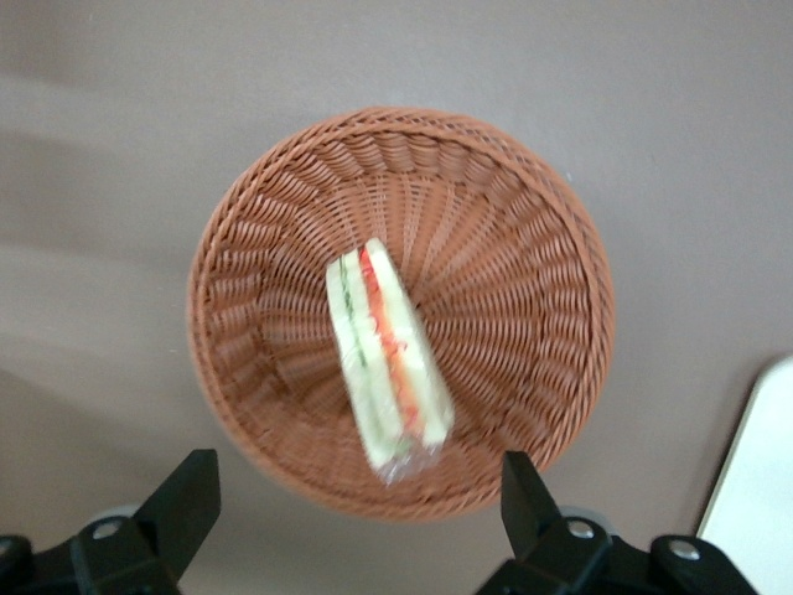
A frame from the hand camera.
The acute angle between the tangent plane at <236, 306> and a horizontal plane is 58°.
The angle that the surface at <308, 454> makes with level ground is 54°.
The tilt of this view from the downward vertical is 11°.
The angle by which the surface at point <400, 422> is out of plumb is 54°.
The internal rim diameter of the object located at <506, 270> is 11 inches.
